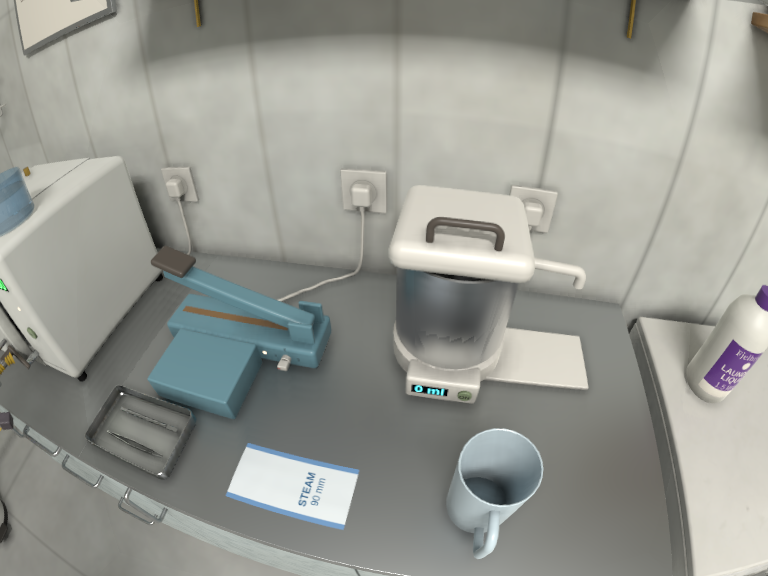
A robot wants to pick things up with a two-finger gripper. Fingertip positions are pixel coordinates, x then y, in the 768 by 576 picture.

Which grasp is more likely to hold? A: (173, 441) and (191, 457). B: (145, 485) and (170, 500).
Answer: A

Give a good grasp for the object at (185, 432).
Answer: [[166, 449], [191, 461]]

